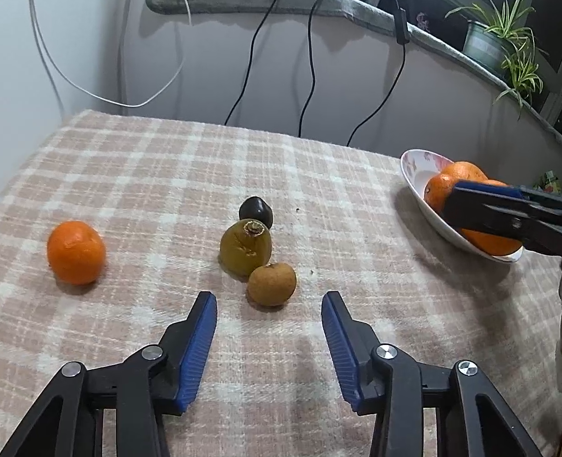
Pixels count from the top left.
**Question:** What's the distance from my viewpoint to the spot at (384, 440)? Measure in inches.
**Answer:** The spot at (384, 440) sits about 1.8 in away.

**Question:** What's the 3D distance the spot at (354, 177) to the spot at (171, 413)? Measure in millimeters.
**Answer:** That's roughly 268 mm.

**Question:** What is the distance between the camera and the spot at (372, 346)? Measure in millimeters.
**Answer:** The depth is 85 mm.

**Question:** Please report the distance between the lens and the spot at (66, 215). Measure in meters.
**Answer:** The camera is 0.161 m from the spot at (66, 215).

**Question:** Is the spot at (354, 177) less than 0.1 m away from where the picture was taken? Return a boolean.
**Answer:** False

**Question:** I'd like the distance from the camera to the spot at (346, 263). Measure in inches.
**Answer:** It's 7.8 in away.

